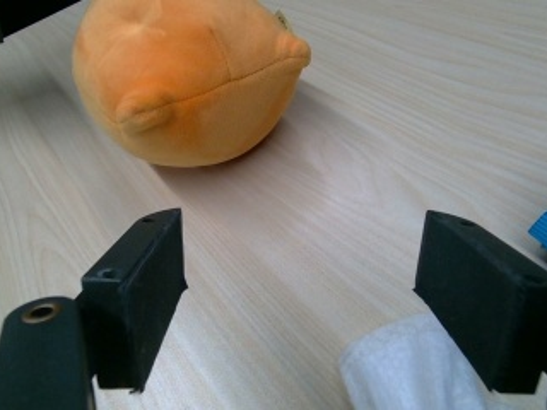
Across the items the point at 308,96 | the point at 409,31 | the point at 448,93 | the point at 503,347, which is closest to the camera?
the point at 503,347

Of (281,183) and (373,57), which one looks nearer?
(281,183)

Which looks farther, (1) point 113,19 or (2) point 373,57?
(2) point 373,57

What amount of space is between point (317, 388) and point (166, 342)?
75 mm

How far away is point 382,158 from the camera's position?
22.8 cm

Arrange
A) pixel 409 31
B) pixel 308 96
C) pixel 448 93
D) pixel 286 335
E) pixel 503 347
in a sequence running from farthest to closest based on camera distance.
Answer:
pixel 409 31 → pixel 308 96 → pixel 448 93 → pixel 286 335 → pixel 503 347

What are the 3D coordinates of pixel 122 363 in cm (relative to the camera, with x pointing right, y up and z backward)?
(-2.8, -2.9, -6.7)

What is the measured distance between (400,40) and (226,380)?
0.926 ft

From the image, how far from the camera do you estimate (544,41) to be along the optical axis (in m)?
0.268

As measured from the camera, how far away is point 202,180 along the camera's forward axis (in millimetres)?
243

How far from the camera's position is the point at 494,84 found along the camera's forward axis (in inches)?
9.85

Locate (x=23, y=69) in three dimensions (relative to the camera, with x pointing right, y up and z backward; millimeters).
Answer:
(-277, 150, -401)

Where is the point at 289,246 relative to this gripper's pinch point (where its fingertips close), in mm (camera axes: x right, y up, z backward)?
(3, -14, -88)

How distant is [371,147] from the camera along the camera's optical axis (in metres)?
0.234

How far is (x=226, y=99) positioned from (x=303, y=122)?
8.3cm

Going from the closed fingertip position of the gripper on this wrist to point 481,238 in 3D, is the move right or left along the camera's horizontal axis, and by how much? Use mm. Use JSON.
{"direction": "right", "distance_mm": 40}

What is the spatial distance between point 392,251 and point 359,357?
5.9 cm

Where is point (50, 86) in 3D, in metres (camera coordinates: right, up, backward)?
(-0.223, 0.119, -0.363)

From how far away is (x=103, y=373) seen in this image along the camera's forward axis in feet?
0.222

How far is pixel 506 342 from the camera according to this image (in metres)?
0.070

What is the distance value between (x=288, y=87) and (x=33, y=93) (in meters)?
0.291

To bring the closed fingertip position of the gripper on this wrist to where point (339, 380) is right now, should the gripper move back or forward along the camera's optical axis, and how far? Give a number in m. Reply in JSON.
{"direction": "forward", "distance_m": 0.043}

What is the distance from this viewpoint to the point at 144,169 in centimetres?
26.0

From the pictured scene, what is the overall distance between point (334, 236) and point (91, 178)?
181 mm

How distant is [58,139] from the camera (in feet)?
0.995

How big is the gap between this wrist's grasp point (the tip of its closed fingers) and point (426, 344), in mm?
76

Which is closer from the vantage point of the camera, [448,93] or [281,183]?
[281,183]
